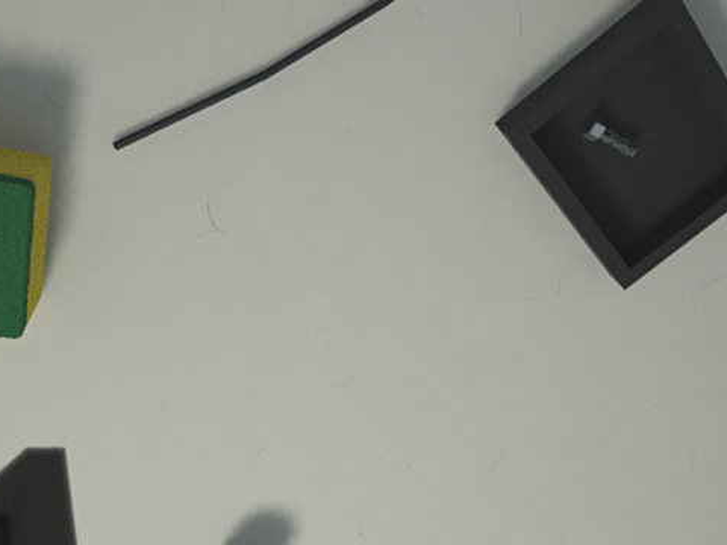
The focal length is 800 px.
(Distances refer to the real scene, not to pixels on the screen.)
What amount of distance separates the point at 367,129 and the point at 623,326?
0.18m

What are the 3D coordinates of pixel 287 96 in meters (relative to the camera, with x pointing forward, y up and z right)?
(0.345, 0.076, -0.033)

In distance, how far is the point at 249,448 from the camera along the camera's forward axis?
420mm

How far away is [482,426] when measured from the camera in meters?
0.43

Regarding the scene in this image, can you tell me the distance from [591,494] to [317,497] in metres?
0.16

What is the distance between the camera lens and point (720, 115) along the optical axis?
36.7 centimetres

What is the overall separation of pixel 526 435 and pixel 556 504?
0.189 feet

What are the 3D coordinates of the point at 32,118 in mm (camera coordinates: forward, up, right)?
(335, 63, -136)

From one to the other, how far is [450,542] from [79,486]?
20.9cm

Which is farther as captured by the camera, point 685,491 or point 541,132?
point 685,491

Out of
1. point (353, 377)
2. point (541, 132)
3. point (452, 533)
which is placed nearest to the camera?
point (541, 132)

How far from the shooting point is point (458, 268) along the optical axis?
0.39 meters

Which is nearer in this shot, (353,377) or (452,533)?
(353,377)

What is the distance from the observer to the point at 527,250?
1.290 feet

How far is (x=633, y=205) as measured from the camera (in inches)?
15.26

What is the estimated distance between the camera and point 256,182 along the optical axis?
1.179 ft

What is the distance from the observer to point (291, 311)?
0.39 metres
